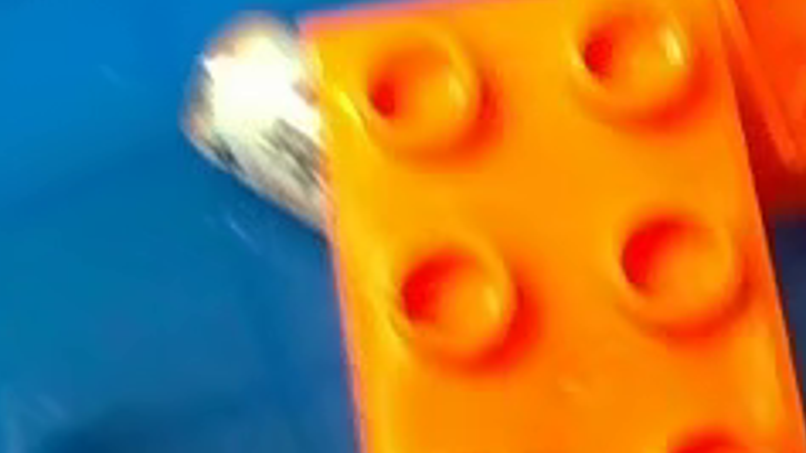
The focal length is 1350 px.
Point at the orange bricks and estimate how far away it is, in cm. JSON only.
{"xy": [593, 386], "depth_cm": 9.5}
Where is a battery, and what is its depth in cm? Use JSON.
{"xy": [236, 100], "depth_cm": 11.7}
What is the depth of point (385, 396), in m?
0.10
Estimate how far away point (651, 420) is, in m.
0.09
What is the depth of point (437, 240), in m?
0.10
